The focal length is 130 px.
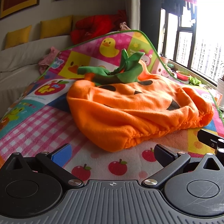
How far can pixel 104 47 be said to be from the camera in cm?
69.0

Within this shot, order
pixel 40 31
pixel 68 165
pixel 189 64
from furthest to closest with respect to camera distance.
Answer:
pixel 189 64 > pixel 40 31 > pixel 68 165

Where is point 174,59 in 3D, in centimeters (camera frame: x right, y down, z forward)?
(173.8, -148.2, 309.5)

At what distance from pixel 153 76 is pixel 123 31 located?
1.253 feet

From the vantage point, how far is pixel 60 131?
0.26 m

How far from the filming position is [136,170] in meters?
0.19

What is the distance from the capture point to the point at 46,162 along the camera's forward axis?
0.247 feet

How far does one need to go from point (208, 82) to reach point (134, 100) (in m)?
2.38

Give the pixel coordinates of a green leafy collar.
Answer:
(120, 70)

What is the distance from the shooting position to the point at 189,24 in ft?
6.85

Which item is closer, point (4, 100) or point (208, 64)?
point (4, 100)

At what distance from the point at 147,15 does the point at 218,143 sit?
4.351 ft

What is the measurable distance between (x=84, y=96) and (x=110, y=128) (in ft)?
0.40

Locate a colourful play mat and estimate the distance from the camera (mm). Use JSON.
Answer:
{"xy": [40, 120], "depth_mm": 288}

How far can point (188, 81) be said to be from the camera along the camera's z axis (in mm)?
2235

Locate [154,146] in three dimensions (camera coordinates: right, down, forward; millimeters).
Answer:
(82, 68, 237)

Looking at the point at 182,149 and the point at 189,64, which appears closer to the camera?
the point at 182,149

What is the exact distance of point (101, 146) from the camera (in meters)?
0.22

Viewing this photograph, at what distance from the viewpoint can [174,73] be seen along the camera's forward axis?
8.433ft

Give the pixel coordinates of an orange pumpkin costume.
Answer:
(129, 110)
